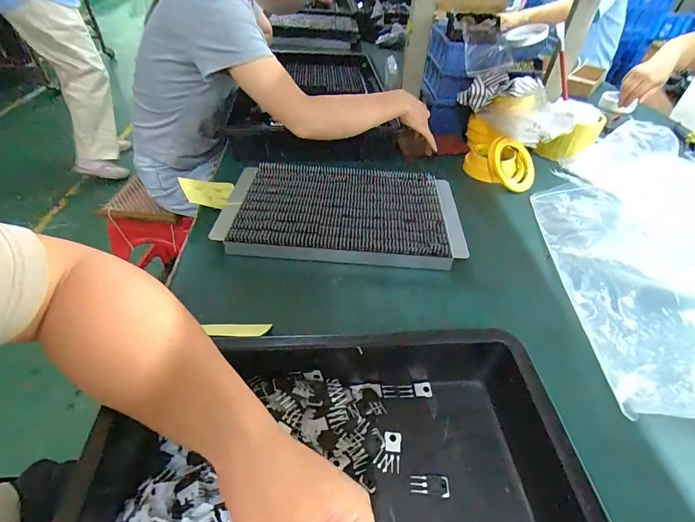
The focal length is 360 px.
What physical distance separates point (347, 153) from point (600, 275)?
522mm

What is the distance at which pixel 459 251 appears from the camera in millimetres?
520

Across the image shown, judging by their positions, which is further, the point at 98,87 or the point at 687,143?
the point at 98,87

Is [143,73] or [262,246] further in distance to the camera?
[143,73]

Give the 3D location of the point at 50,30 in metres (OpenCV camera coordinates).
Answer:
(-1.365, -1.058, 1.639)

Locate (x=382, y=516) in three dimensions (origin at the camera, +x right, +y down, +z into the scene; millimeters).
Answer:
(29, 215, 301)

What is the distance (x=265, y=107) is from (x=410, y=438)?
670mm

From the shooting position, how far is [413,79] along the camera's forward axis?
3.293ft

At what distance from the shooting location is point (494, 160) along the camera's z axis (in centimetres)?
71.8

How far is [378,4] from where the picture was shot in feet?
6.146

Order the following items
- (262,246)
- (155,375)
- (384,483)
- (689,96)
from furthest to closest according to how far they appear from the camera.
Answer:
(689,96)
(262,246)
(384,483)
(155,375)

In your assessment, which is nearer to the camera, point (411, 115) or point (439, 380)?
point (439, 380)

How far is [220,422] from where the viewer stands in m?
0.231

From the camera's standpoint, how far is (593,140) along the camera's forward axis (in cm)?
82.1

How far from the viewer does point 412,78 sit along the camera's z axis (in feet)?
3.294

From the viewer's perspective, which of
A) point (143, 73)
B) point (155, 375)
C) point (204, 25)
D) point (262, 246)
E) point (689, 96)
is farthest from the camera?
point (689, 96)

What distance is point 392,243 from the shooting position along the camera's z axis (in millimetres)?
525

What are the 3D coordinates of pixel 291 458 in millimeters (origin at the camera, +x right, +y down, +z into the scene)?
(-34, 121, 218)

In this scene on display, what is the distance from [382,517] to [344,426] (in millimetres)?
77

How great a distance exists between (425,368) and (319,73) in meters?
0.983

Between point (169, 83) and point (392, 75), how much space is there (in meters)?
0.548

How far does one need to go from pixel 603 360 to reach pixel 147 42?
36.40 inches

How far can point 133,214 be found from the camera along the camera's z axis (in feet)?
3.264
